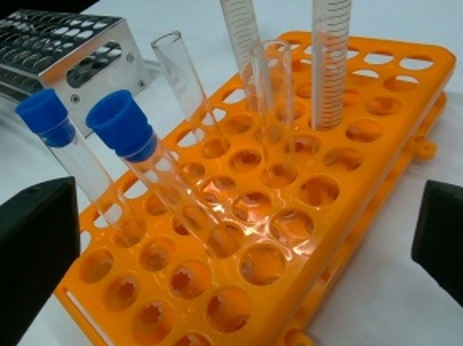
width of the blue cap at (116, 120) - 1.5 centimeters
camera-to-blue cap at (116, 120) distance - 9.9 centimeters
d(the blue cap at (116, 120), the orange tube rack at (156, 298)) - 8.4 centimeters
